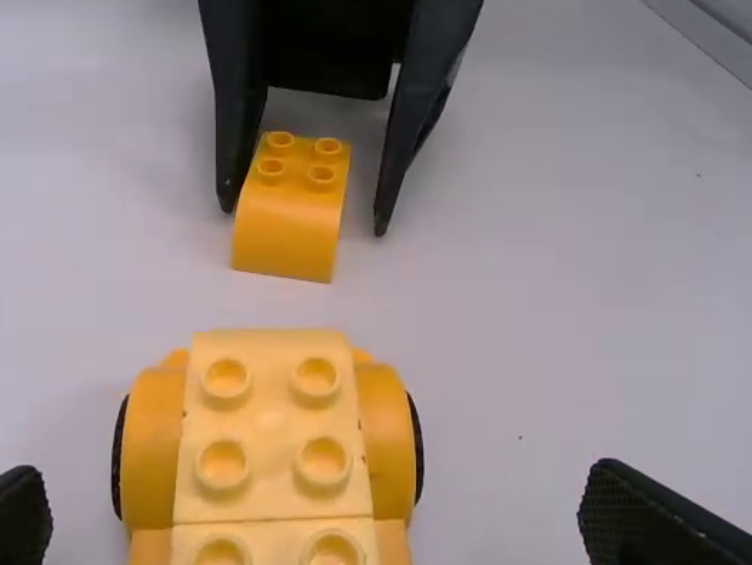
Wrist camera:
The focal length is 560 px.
Prompt: Check whether the yellow curved block near [293, 192] sits less than 17 centimetres away from the jaw tips.
A. Yes B. No
Response: A. Yes

